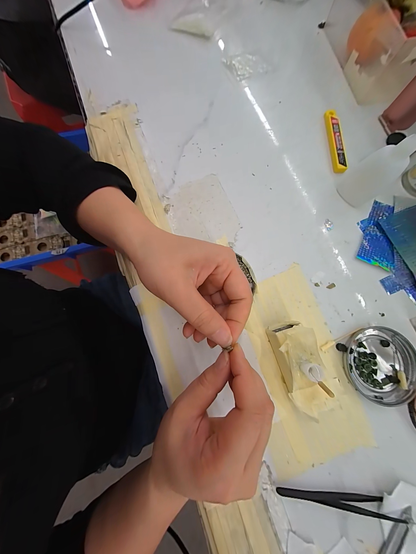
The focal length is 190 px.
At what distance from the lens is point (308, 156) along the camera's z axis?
0.272 metres

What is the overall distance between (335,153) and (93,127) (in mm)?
353

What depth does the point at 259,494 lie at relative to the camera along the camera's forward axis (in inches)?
7.28

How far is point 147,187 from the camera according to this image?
253 mm

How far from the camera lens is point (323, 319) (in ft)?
0.733

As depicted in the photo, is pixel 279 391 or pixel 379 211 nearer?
pixel 279 391

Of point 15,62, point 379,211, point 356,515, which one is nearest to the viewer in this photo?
point 356,515

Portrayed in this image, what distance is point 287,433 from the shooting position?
19.7 centimetres

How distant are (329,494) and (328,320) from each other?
0.168 m

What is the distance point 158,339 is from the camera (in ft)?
0.718

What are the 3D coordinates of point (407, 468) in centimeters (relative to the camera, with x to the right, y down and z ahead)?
(20.1, 19.3, 19.0)

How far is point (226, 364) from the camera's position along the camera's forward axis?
0.138 meters

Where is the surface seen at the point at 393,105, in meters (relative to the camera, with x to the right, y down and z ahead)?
(0.268, -0.248, 0.272)

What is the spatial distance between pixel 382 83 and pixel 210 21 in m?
0.292

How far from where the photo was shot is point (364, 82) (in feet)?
0.899

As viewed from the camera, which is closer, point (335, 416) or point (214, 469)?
point (214, 469)

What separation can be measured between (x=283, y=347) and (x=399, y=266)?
0.193 metres

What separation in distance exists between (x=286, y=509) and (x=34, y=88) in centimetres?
112.1

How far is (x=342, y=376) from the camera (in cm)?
20.9

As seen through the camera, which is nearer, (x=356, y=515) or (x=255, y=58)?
(x=356, y=515)

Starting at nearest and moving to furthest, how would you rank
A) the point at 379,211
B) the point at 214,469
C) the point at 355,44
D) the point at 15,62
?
the point at 214,469
the point at 379,211
the point at 355,44
the point at 15,62

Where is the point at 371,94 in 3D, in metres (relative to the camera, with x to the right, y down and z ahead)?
(0.246, -0.275, 0.283)

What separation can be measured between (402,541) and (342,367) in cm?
15.2
